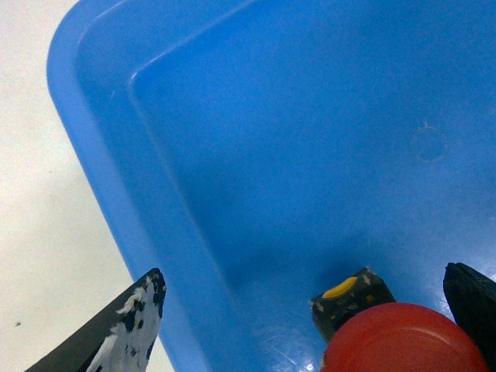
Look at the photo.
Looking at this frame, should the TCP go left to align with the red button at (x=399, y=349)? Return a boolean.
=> False
